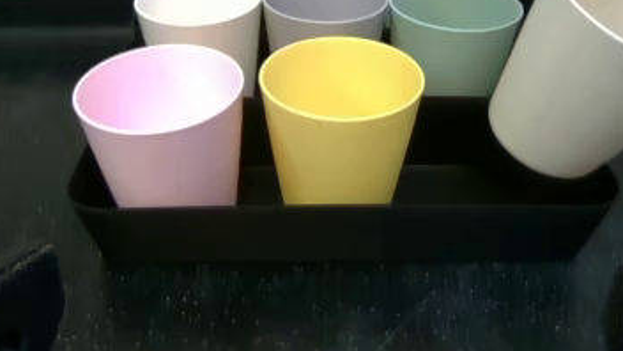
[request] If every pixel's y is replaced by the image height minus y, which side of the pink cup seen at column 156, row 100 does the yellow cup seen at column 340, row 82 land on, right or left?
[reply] right
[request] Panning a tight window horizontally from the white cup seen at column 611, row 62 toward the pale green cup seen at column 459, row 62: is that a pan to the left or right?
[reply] left
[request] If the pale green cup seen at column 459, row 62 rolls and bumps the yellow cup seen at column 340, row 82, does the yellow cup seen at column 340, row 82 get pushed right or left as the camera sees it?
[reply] left
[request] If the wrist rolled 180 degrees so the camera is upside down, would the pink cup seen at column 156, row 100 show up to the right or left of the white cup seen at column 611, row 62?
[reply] right
